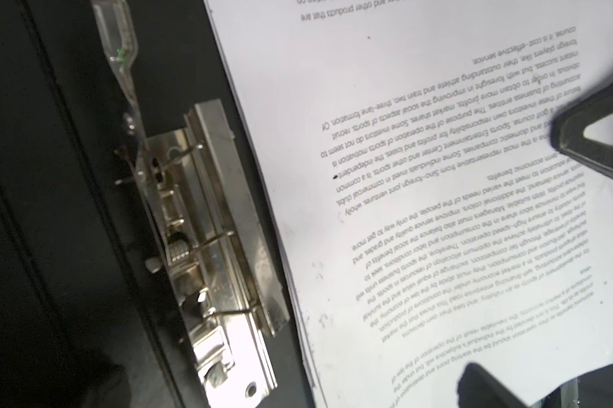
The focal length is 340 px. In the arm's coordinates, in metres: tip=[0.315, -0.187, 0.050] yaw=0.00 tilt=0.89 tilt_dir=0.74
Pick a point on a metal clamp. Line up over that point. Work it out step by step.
Metal clamp: at (196, 245)
Where the gripper would land: (227, 353)
Gap right in the picture ≈ -0.015 m
Gap up in the picture ≈ 0.036 m
Picture right, in the arm's axes = (cos(yaw), sin(yaw)) = (cos(0.00), sin(0.00)) = (1.000, 0.000)
Picture up, in the arm's axes = (-sin(yaw), cos(yaw)) = (0.000, 1.000)
Move = gap right · picture right + gap up · picture up = -0.015 · (1.000, 0.000) + 0.036 · (0.000, 1.000) = (-0.015, 0.036) m
Target = tip + move = (0.315, -0.187) + (-0.015, 0.036) = (0.300, -0.151) m
Distance to move = √((-0.015)² + 0.036²) = 0.039 m
Lined up already (within 0.02 m)? 0.039 ≥ 0.02, so no
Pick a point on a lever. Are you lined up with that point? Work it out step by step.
Lever: at (119, 43)
Where the gripper would land: (227, 353)
Gap right in the picture ≈ -0.041 m
Gap up in the picture ≈ 0.089 m
Picture right, in the arm's axes = (cos(yaw), sin(yaw)) = (cos(0.00), sin(0.00)) = (1.000, 0.000)
Picture up, in the arm's axes = (-sin(yaw), cos(yaw)) = (0.000, 1.000)
Move = gap right · picture right + gap up · picture up = -0.041 · (1.000, 0.000) + 0.089 · (0.000, 1.000) = (-0.041, 0.089) m
Target = tip + move = (0.315, -0.187) + (-0.041, 0.089) = (0.274, -0.098) m
Distance to move = √((-0.041)² + 0.089²) = 0.098 m
Lined up (within 0.02 m)? 0.098 ≥ 0.02, so no
